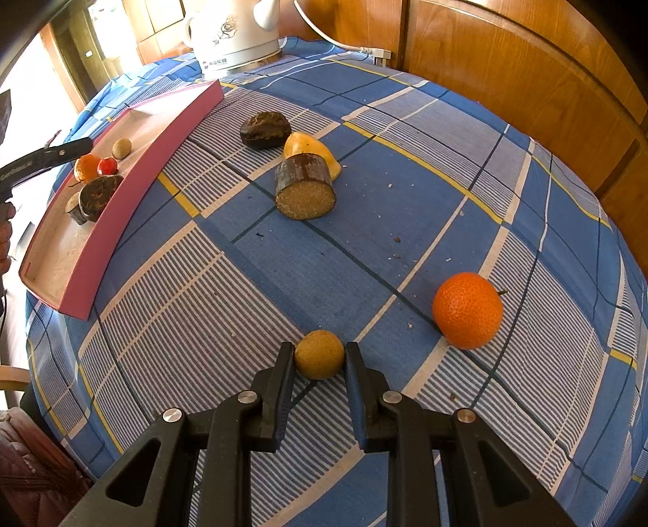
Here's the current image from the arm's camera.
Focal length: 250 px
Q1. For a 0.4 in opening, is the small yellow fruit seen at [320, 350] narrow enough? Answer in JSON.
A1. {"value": false}

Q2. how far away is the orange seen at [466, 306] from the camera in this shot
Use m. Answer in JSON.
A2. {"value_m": 0.10}

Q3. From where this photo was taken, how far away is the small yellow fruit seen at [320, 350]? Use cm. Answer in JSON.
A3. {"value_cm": 11}

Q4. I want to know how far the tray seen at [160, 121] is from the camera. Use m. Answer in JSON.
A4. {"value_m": 0.23}

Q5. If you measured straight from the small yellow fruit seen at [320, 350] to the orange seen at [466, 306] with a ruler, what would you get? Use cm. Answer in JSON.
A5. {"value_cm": 7}

